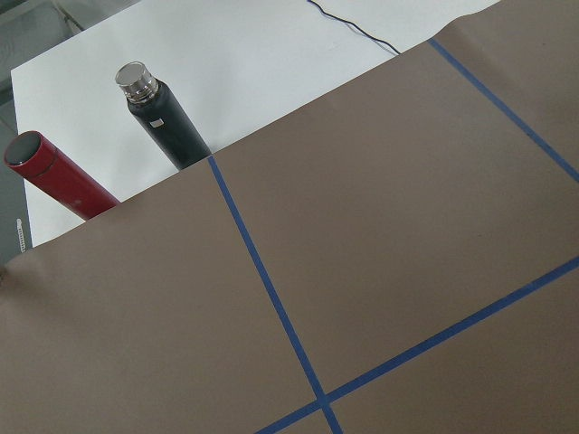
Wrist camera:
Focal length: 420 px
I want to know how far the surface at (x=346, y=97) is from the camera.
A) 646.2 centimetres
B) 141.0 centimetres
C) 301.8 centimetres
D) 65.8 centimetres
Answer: D
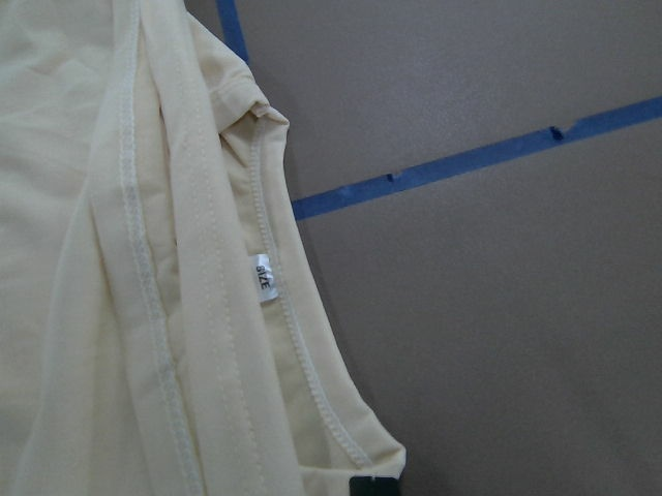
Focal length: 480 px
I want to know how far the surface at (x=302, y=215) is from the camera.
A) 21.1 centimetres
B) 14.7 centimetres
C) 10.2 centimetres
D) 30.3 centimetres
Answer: A
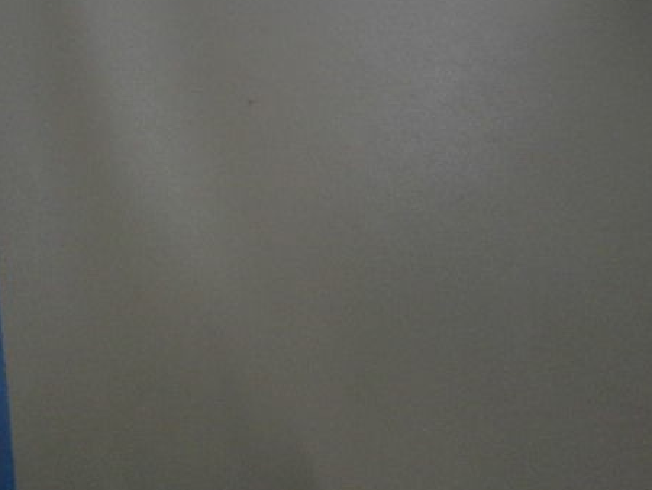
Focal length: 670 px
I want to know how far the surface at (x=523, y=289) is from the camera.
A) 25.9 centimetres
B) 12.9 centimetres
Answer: A
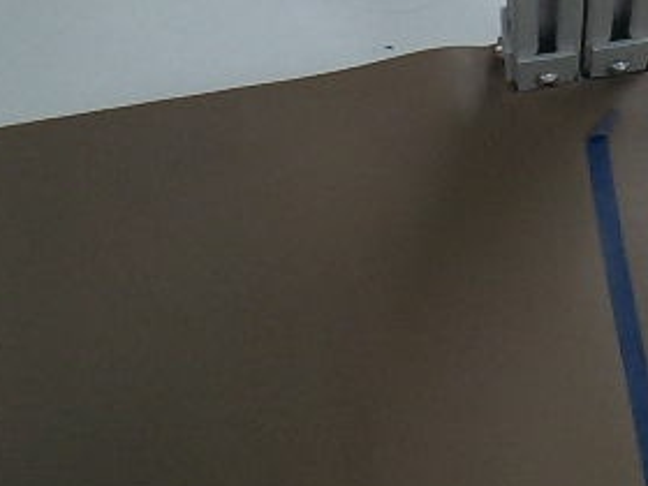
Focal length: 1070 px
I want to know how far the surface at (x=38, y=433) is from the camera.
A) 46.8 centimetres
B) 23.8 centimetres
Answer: A
